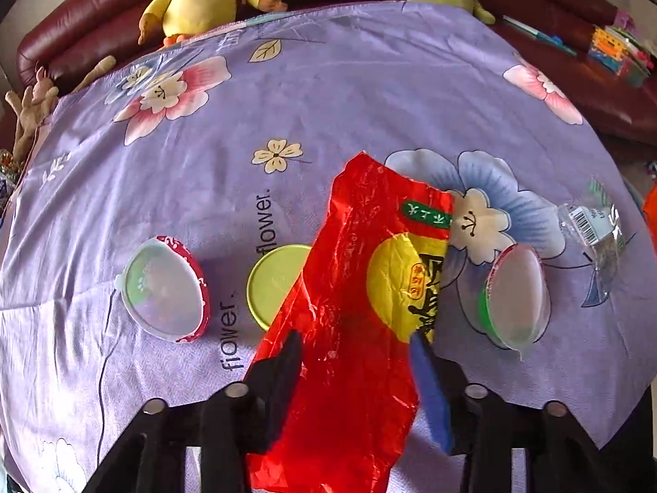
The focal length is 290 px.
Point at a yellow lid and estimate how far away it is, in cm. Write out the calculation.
Location: (278, 286)
Endpoints: (251, 315), (291, 244)
Apparent span = √((291 - 251)² + (315 - 244)²) = 81 px
Actual span ≈ 4.8 cm
Depth = focal length × actual span / apparent span = 290 × 4.8 / 81 = 17.2 cm
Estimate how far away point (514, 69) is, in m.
0.29
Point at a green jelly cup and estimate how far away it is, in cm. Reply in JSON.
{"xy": [517, 302], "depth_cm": 14.9}
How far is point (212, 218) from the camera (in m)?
0.18
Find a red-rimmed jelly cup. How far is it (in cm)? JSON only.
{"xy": [165, 288], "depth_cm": 14.5}
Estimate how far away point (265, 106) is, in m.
0.24
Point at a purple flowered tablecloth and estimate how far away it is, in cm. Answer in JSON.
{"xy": [362, 105], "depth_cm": 24.1}
